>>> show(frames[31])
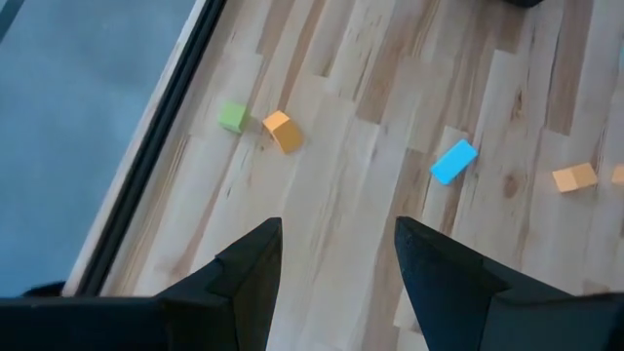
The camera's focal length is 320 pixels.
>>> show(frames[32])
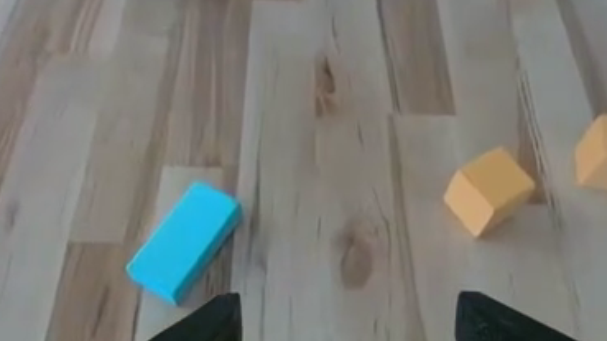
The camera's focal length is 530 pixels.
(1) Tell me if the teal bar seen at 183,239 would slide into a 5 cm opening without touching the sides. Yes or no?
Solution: yes
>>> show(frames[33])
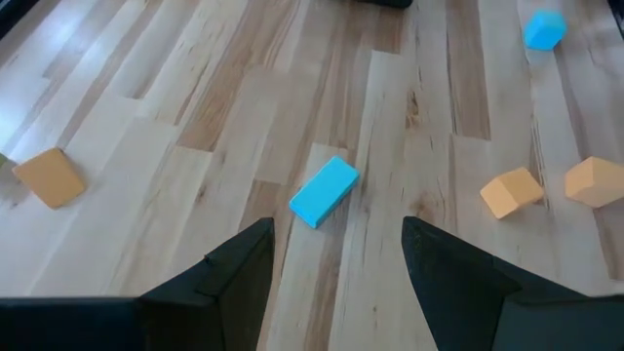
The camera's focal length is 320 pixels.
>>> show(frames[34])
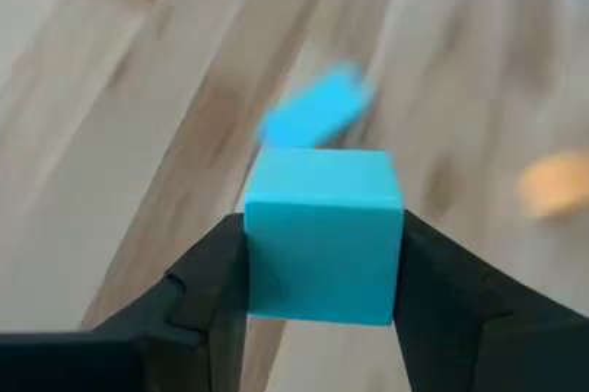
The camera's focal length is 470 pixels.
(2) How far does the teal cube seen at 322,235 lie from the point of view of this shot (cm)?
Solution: 9.3 cm
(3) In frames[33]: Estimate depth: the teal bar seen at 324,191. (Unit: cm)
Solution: 26.4 cm
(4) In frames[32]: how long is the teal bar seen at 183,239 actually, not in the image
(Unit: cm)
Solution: 6.3 cm
